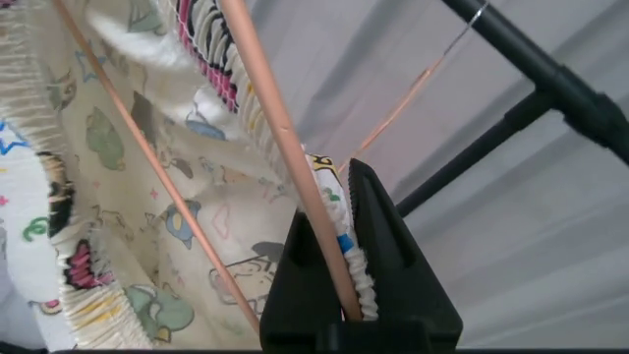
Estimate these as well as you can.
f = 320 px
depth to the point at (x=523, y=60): 12 in
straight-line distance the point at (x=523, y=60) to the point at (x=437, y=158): 31 in
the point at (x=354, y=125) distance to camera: 51 in
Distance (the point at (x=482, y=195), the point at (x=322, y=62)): 29 in
